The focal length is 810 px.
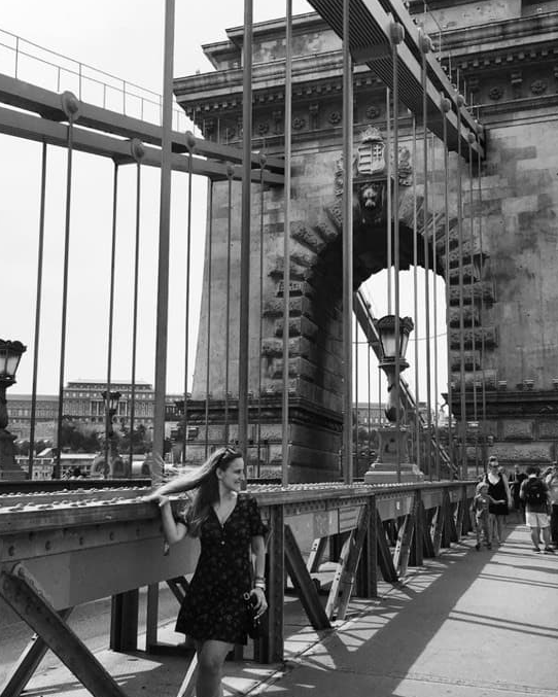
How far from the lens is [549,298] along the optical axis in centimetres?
1794

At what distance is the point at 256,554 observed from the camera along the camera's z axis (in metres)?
3.78

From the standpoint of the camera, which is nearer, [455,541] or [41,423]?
[455,541]

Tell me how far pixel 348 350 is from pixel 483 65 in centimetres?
1412

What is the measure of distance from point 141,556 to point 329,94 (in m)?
18.4

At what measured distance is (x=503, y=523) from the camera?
603 inches

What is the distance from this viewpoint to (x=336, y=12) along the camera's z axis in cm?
874

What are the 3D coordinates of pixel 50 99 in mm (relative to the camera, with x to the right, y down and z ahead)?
(-3530, -3851, 12576)

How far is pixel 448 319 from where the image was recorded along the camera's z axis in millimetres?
17577

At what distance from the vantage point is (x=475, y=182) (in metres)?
19.3

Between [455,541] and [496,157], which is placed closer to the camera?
[455,541]

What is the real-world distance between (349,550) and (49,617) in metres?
4.58

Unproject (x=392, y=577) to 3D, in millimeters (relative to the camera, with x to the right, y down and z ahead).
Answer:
(1226, 2464, 8644)

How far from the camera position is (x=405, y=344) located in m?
12.8

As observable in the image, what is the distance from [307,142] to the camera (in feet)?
68.0

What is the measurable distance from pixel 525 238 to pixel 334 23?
34.8ft

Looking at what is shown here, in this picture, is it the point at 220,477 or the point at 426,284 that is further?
the point at 426,284

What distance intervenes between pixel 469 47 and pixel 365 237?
5.19 m

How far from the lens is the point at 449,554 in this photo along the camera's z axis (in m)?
11.8

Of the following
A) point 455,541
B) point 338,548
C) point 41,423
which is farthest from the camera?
point 41,423

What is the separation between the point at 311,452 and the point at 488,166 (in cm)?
807

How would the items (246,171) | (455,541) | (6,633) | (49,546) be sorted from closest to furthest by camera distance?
(49,546)
(246,171)
(6,633)
(455,541)

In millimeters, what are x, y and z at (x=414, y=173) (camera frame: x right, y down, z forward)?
(2246, -2901, 13567)
